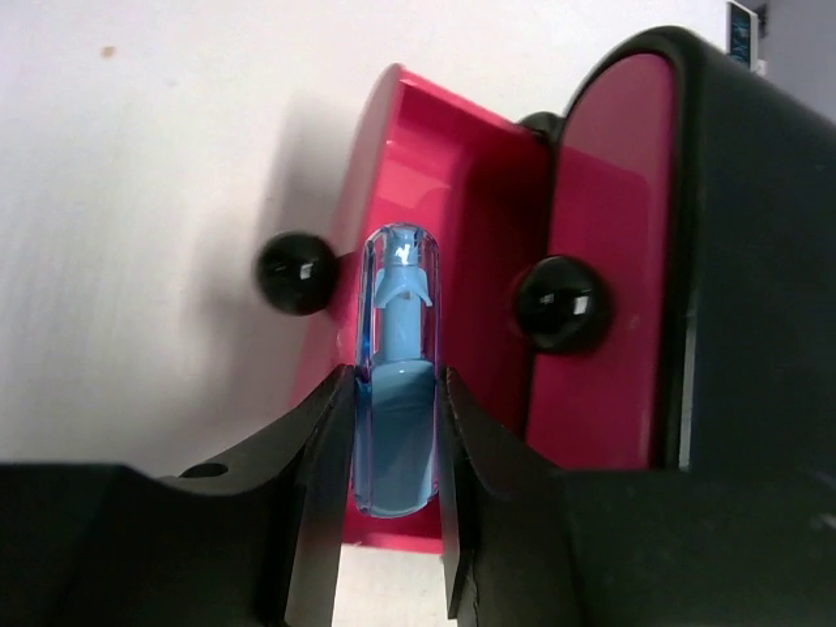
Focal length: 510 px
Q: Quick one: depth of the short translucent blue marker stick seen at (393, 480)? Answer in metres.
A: Approximately 0.135 m
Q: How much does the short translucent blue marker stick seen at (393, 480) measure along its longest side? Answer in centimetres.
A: Approximately 8.0 cm
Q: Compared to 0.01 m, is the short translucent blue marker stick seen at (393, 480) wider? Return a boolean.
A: True
